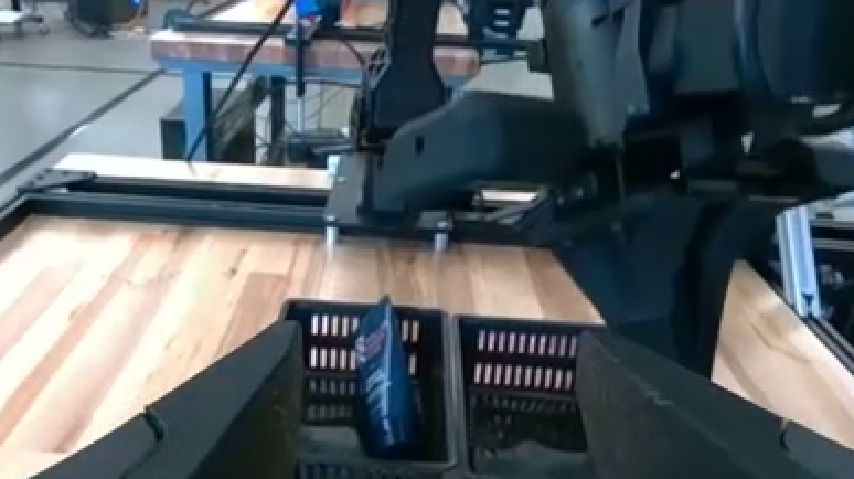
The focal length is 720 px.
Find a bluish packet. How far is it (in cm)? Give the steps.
Location: (382, 374)
Edges: (358, 381), (411, 377)
Apparent span = sqrt((411 - 358)^2 + (381 - 377)^2) = 53 px
Actual span ≈ 3.4 cm
Depth = focal length * actual span / apparent span = 720 * 3.4 / 53 = 46.2 cm
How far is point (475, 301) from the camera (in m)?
0.611
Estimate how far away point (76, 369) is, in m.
0.493
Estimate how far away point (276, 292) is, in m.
0.604
